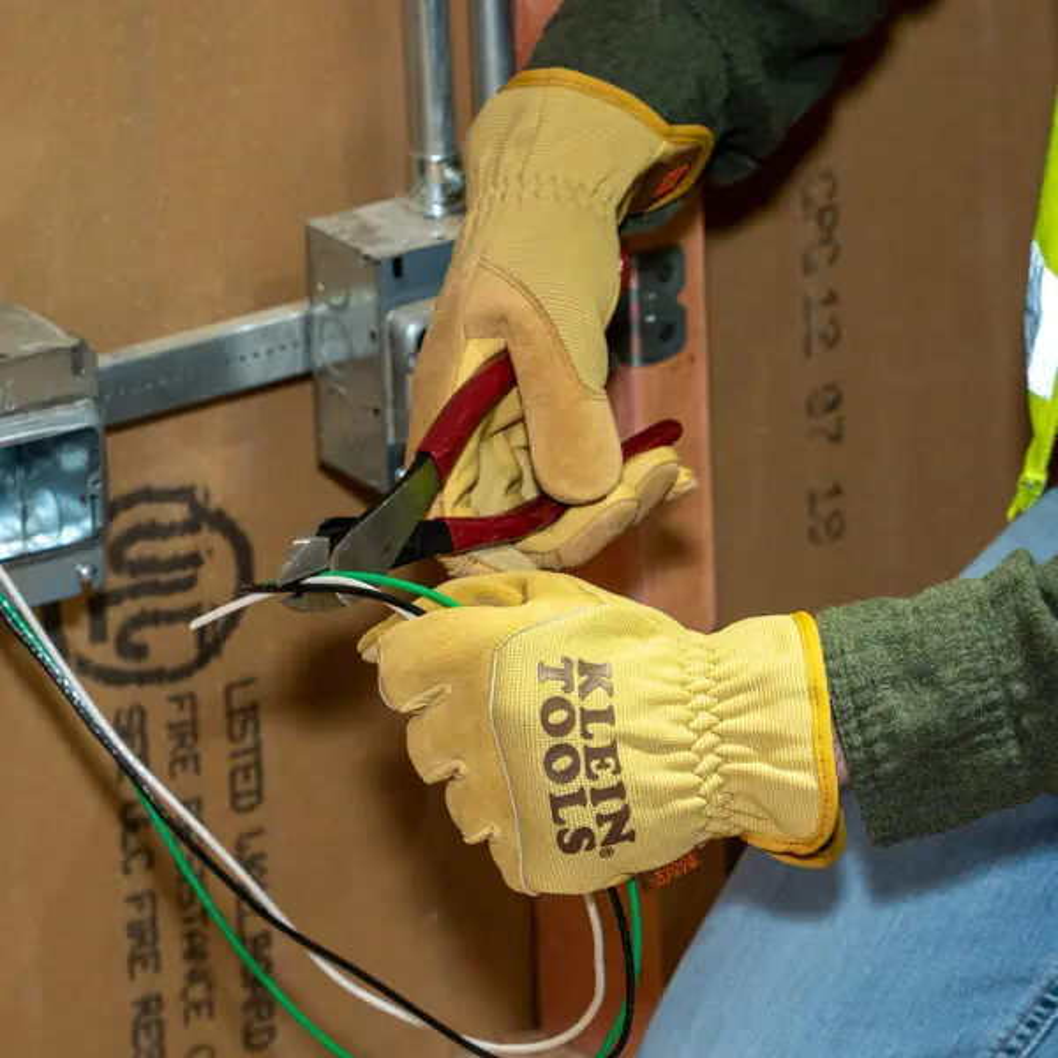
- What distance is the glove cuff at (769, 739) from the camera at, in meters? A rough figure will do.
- ~1.1 m
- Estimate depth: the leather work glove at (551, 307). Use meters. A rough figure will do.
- ~1.2 m
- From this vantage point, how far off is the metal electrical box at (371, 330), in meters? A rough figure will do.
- ~1.3 m
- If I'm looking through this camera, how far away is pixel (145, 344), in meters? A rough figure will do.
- ~1.3 m
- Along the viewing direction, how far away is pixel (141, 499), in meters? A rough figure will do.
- ~1.3 m
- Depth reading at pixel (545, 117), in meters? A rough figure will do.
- ~1.3 m
